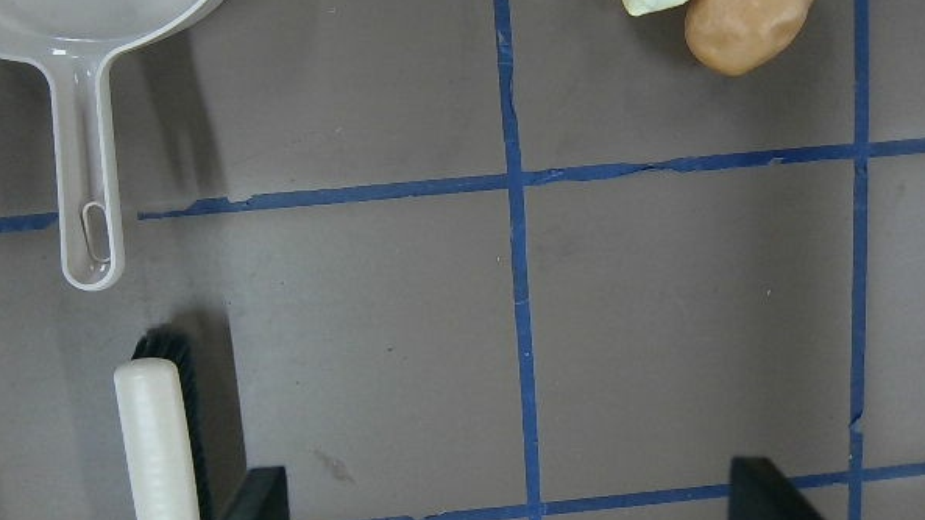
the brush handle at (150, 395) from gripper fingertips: 34 cm
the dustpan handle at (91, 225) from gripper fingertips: 32 cm
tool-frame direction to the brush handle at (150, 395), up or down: down
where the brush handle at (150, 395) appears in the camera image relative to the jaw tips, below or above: above
